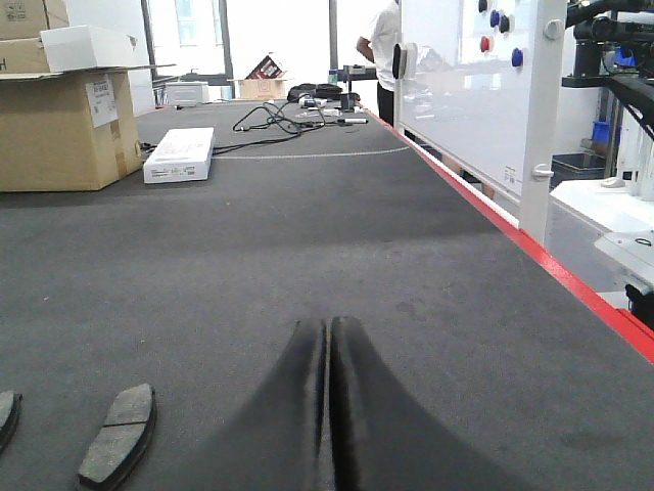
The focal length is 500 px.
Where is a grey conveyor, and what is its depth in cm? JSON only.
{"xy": [174, 286], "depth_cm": 62.9}
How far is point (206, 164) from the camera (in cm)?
118.5
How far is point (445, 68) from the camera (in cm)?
125.4
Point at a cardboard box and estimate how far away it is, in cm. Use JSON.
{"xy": [68, 137], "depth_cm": 106.7}
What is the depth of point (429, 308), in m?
0.550
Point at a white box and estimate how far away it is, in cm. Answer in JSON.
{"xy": [182, 155], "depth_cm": 122.4}
